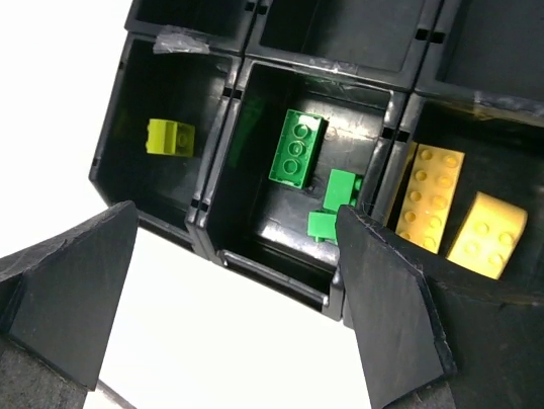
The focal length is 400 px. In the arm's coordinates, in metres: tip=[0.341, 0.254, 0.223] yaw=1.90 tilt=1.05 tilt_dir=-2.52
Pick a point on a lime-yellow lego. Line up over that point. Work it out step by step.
Lime-yellow lego: at (171, 137)
Going straight down, the gripper lands at: (353, 210)
Error right in the image ≈ -0.157 m
Error up in the image ≈ 0.066 m
Image right, in the arm's axes = (cos(yaw), sin(yaw)) = (cos(1.90), sin(1.90)) = (-0.323, 0.946)
Image up, in the arm's axes = (-sin(yaw), cos(yaw)) = (-0.946, -0.323)
Move = error right × image right + error up × image up = -0.157 × (-0.323, 0.946) + 0.066 × (-0.946, -0.323) = (-0.012, -0.170) m
New position = tip + move = (0.341, 0.254) + (-0.012, -0.170) = (0.329, 0.084) m
Distance to move = √((-0.012)² + (-0.170)²) = 0.170 m
Lined up before the move (within 0.02 m)? 0.170 ≥ 0.02, so no
